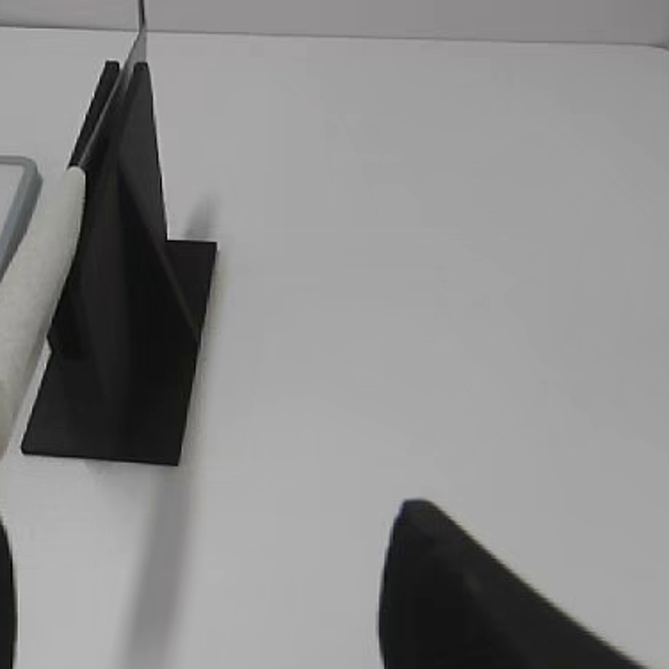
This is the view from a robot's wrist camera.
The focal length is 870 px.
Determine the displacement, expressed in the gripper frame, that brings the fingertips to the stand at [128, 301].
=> 2.9 cm to the left, then 5.7 cm down, then 29.5 cm forward
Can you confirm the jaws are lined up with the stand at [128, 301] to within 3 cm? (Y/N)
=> N
